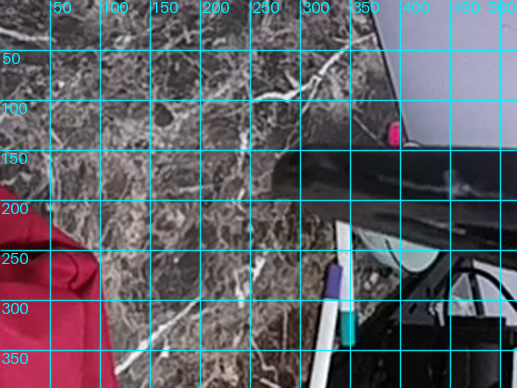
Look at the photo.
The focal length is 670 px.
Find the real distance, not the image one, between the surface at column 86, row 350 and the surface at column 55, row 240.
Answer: about 2.2in
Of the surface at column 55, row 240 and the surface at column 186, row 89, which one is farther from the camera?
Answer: the surface at column 186, row 89
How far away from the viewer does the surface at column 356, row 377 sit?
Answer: about 22.0in
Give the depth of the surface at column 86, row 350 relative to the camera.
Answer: about 12.4in
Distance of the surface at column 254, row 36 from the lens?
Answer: about 20.0in
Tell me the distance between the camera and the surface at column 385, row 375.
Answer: about 22.7in
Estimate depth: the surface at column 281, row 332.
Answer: about 20.1in
